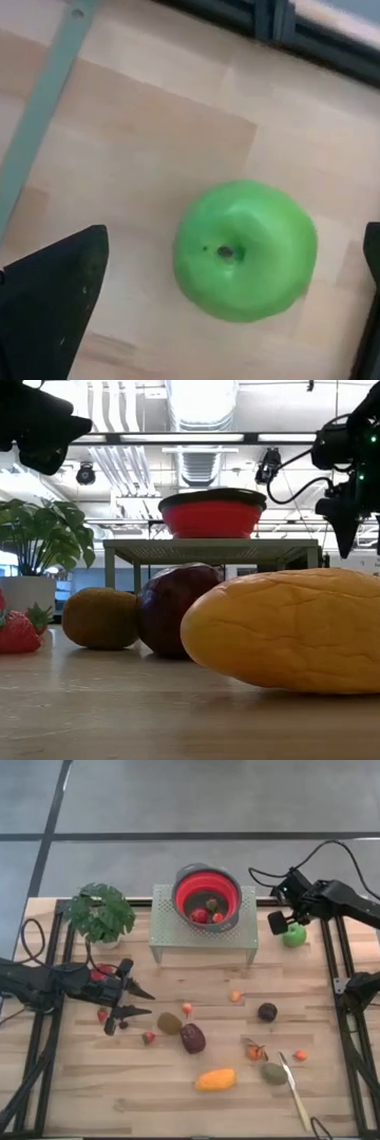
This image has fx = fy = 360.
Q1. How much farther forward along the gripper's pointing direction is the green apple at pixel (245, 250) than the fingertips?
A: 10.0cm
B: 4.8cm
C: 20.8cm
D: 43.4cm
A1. B

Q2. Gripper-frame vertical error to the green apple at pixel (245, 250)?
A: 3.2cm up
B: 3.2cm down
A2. B

